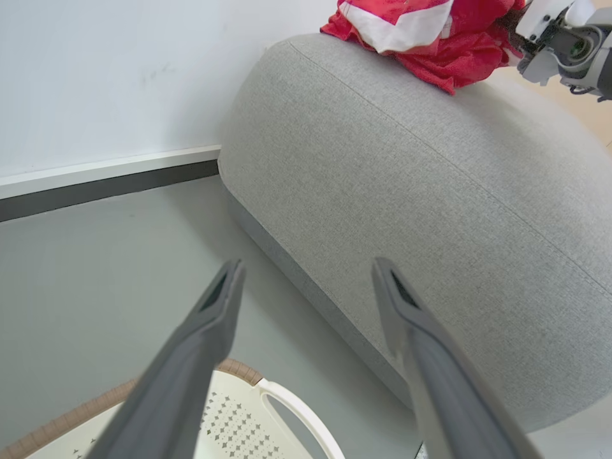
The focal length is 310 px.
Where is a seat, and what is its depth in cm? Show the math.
Location: (434, 211)
Edge pixels: (287, 39), (608, 391)
Span in the image = sqrt((608 - 287)**2 + (391 - 39)**2) = 476 px
Actual span ~ 50.5 cm
Distance from the camera = focal length * actual span / span in the image = 310 * 50.5 / 476 = 32.9 cm
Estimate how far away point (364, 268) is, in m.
0.360
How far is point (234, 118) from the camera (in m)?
0.434
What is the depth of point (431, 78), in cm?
35.9
